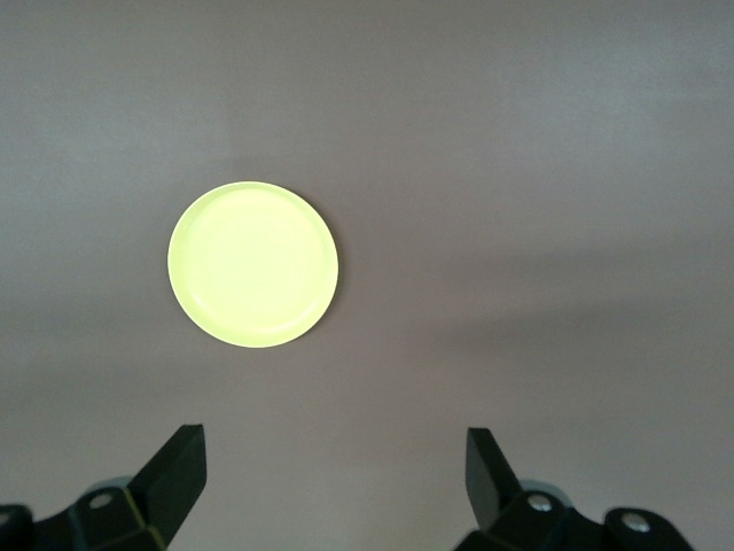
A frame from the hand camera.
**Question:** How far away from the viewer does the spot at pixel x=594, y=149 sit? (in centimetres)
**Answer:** 49.0 centimetres

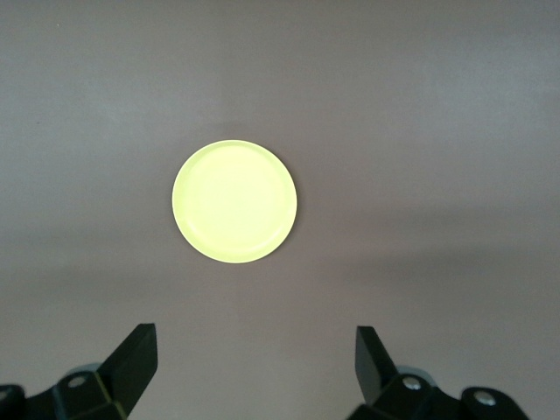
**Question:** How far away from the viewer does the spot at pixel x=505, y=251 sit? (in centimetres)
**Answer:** 52.9 centimetres

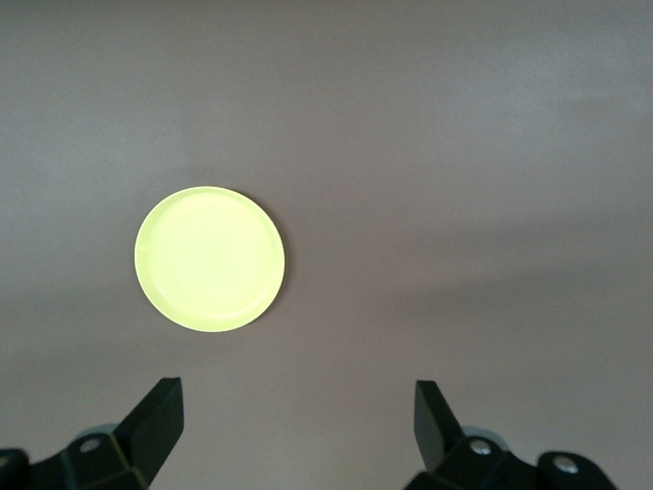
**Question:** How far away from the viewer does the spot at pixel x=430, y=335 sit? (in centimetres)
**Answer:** 53.4 centimetres

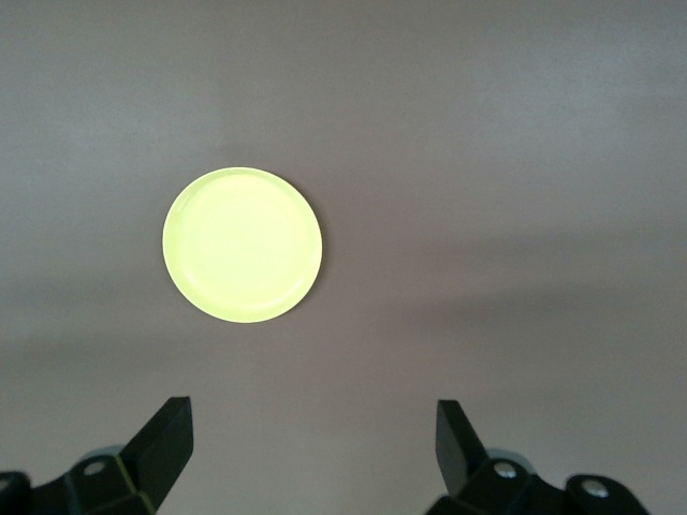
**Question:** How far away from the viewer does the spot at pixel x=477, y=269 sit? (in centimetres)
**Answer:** 51.9 centimetres

